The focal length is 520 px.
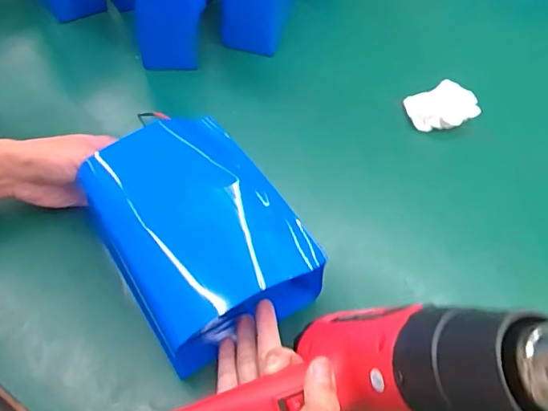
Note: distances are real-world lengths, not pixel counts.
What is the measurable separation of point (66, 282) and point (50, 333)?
5.0 centimetres

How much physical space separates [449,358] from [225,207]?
261mm

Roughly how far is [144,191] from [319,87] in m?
0.30

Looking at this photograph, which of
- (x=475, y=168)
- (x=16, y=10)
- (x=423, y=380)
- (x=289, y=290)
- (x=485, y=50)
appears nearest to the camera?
(x=423, y=380)

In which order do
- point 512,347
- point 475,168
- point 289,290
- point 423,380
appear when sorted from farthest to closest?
point 475,168 → point 289,290 → point 423,380 → point 512,347

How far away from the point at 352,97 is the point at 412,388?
1.508 ft

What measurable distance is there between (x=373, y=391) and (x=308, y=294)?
184 mm

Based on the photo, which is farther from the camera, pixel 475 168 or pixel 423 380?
pixel 475 168

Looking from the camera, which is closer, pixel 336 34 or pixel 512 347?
pixel 512 347

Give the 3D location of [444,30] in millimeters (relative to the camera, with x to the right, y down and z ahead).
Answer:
(271, -279, 821)

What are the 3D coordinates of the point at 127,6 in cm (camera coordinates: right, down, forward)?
(-21.1, -28.7, 74.1)

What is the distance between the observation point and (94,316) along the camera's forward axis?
0.50 metres

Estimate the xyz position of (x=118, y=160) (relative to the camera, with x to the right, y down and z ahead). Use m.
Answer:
(-0.145, -0.042, 0.480)

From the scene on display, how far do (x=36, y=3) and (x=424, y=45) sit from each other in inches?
22.34

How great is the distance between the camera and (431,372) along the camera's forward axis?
10.90 inches

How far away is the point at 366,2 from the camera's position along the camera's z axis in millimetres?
817

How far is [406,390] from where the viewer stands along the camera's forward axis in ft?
0.94

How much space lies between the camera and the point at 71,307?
0.50 meters

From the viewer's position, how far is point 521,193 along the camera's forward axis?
61.9 cm

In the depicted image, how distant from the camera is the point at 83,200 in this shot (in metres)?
0.52

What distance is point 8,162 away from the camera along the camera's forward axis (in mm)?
477

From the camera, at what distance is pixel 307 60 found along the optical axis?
27.46 inches

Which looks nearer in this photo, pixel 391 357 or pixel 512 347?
pixel 512 347
